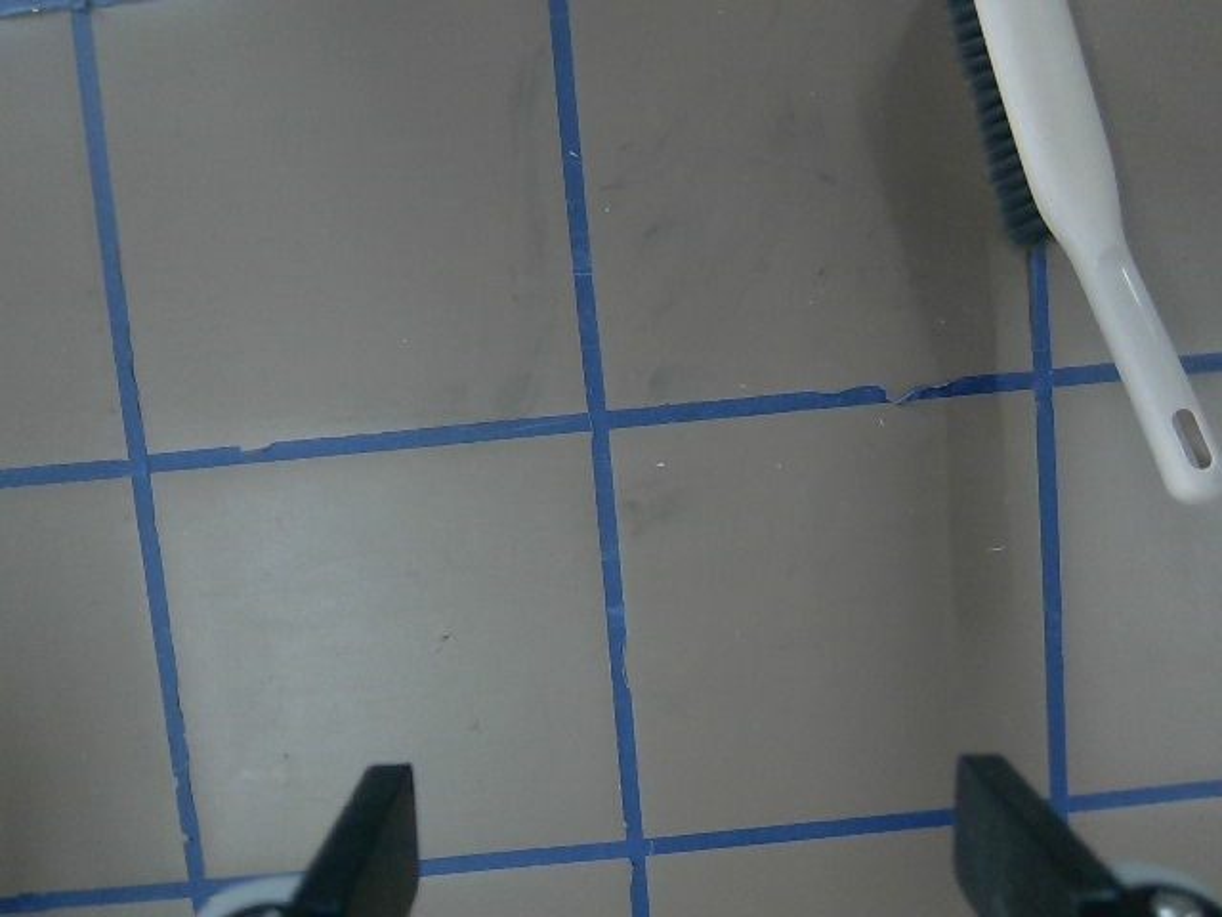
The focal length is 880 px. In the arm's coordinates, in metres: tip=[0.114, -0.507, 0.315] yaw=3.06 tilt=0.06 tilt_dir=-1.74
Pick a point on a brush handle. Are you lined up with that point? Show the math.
Brush handle: at (1177, 430)
Where the gripper would land: (637, 544)
Offset right in the image ≈ 0.241 m
Offset up in the image ≈ 0.060 m
Image right, in the arm's axes = (cos(yaw), sin(yaw)) = (cos(3.06), sin(3.06)) = (-0.997, 0.082)
Image up, in the arm's axes = (-sin(yaw), cos(yaw)) = (-0.082, -0.997)
Move = offset right * image right + offset up * image up = 0.241 * (-0.997, 0.082) + 0.060 * (-0.082, -0.997) = (-0.245, -0.040) m
Goal = tip + move = (0.114, -0.507) + (-0.245, -0.040) = (-0.131, -0.547) m
Length of the move = sqrt((-0.245)^2 + (-0.040)^2) = 0.248 m
Lined up (within 0.02 m)? 0.248 >= 0.02, so no
